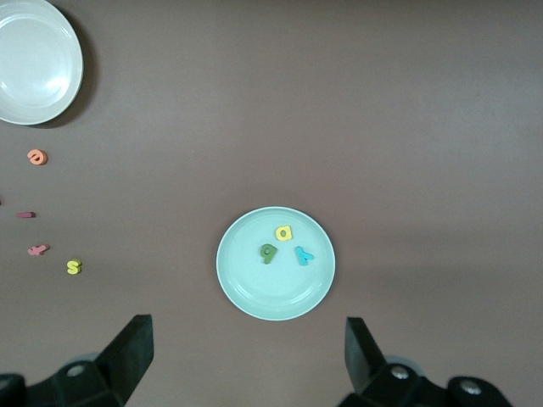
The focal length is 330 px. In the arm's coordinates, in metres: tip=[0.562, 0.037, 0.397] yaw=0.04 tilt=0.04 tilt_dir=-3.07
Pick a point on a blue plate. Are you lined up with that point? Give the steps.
Blue plate: at (276, 260)
Going straight down, the gripper lands at: (274, 213)
Gap right in the image ≈ 0.003 m
Gap up in the image ≈ -0.084 m
Image right, in the arm's axes = (cos(yaw), sin(yaw)) = (cos(0.04), sin(0.04)) = (0.999, 0.040)
Image up, in the arm's axes = (-sin(yaw), cos(yaw)) = (-0.040, 0.999)
Move = gap right × image right + gap up × image up = 0.003 × (0.999, 0.040) + (-0.084) × (-0.040, 0.999) = (0.006, -0.084) m
Target = tip + move = (0.562, 0.037) + (0.006, -0.084) = (0.568, -0.047) m
Distance to move = √(0.006² + (-0.084)²) = 0.084 m
Lined up (within 0.02 m)? 0.084 ≥ 0.02, so no
